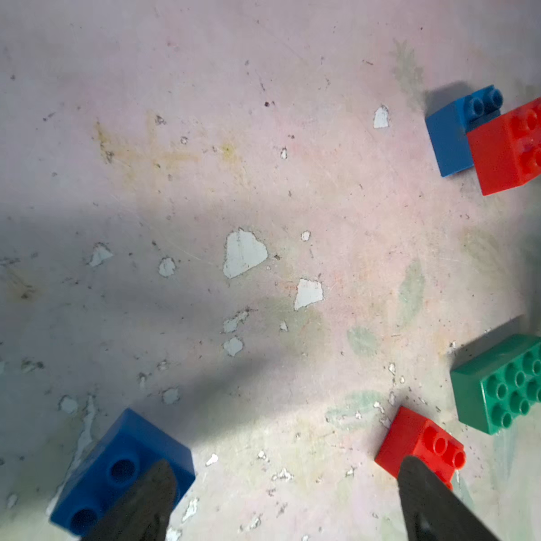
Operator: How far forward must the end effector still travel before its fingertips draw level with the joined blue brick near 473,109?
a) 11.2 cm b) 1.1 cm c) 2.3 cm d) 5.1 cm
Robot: a)
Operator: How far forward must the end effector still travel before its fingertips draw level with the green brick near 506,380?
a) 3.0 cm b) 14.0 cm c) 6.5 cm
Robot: c)
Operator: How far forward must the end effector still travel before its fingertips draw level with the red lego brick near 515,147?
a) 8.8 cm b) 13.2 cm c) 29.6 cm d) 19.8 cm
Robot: a)
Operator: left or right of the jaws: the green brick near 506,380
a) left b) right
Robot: b)
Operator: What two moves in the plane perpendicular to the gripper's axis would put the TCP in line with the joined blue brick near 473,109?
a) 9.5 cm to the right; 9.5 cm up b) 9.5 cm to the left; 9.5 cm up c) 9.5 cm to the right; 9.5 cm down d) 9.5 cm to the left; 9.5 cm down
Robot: a)
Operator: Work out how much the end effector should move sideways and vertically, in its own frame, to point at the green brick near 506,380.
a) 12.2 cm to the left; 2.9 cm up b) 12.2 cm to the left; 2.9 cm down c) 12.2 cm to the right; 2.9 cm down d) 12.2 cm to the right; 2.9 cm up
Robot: c)
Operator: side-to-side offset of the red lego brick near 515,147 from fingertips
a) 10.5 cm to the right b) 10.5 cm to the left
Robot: a)
